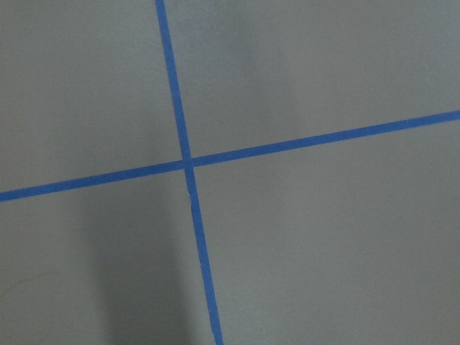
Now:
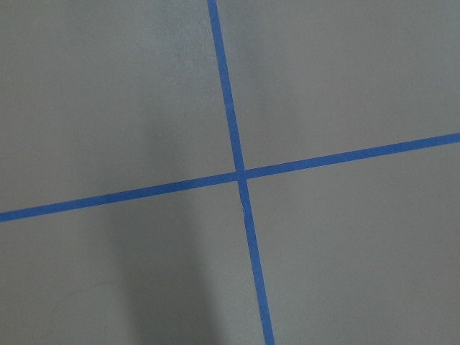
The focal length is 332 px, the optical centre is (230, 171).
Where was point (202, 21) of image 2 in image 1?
[148, 10]
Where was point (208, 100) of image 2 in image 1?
[154, 89]
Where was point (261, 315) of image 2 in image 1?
[208, 304]
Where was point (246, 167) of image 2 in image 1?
[192, 155]
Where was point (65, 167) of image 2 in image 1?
[10, 157]
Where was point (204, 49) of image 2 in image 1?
[150, 38]
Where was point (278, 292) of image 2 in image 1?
[225, 279]
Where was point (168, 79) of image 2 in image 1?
[114, 68]
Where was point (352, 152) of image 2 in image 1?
[298, 139]
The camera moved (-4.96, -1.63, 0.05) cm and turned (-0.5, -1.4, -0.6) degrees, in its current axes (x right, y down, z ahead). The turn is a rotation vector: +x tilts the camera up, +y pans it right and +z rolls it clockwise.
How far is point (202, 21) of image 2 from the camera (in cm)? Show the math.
Match in image 1: (148, 10)
Lens distortion: small
Corrected for the turn = (148, 10) rotated by (0.5, 1.4, 0.6) degrees = (158, 7)
Shift in x = 158 - 202 = -44 px
Pixels from centre = 158 - 230 = -72 px
Depth = (focal length * move right - pixels from centre * move ahead) / shift = (332 * (-4.96) - (-72) * 0.05) / (-44) = (-1646.72 - (-3.6)) / (-44) = -1643.12 / (-44) = 37.3 cm
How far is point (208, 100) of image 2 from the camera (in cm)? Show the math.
Match in image 1: (154, 89)
Lens distortion: small
Corrected for the turn = (154, 89) rotated by (0.5, 1.4, 0.6) degrees = (163, 86)
Shift in x = 163 - 208 = -45 px
Pixels from centre = 163 - 230 = -67 px
Depth = (focal length * move right - pixels from centre * move ahead) / shift = (332 * (-4.96) - (-67) * 0.05) / (-45) = (-1646.72 - (-3.35)) / (-45) = -1643.37 / (-45) = 36.5 cm
